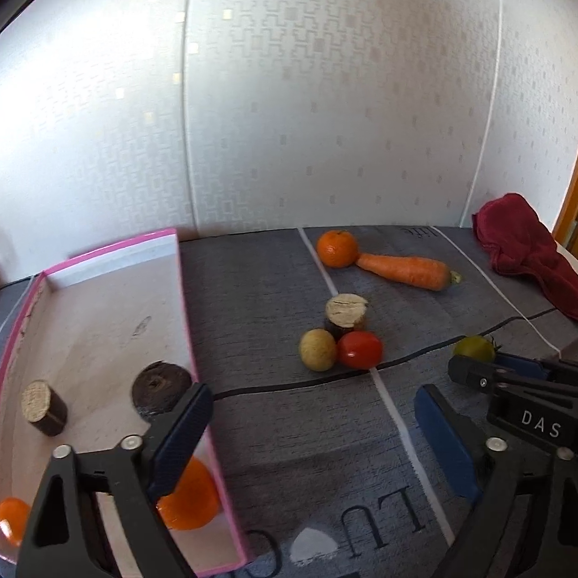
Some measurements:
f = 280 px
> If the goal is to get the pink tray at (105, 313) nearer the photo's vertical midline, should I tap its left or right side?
left
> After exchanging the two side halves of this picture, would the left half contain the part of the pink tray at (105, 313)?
no
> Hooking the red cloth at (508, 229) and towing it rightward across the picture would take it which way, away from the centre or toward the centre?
away from the centre
